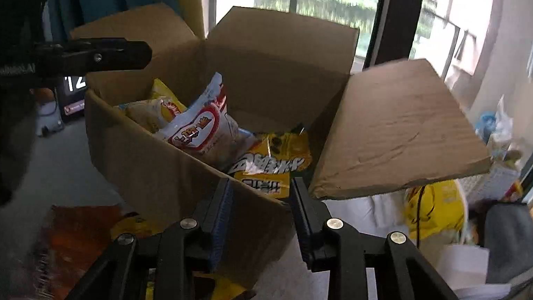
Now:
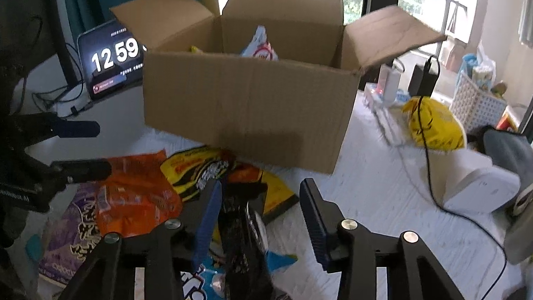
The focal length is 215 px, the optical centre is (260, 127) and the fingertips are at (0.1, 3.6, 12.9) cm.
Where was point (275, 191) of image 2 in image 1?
[224, 288]
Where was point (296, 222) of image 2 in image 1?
out of view
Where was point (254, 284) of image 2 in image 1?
out of view
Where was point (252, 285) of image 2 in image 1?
out of view
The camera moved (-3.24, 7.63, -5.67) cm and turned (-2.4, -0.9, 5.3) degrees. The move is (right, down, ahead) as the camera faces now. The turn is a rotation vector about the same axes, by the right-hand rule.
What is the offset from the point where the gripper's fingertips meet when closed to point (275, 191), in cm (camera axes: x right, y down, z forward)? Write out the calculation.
Same point in image 1: (224, 288)
Lens distortion: too large to triangulate
Depth ≈ 21.9 cm
Right of the camera ≈ 1.6 cm
Down from the camera ≈ 6.7 cm
From the fingertips = (right, down, depth) - fingertips = (1.6, 6.7, 21.9) - (0.1, 3.6, 12.9) = (1.5, 3.1, 9.0) cm
Between the fingers? no
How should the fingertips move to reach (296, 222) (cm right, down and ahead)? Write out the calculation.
Same point in image 1: out of view, so can't triangulate
Depth ≈ 21.1 cm
Right of the camera ≈ 3.9 cm
Down from the camera ≈ 10.2 cm
From the fingertips = (right, down, depth) - fingertips = (3.9, 10.2, 21.1) - (0.1, 3.6, 12.9) = (3.8, 6.6, 8.2) cm
Between the fingers? no
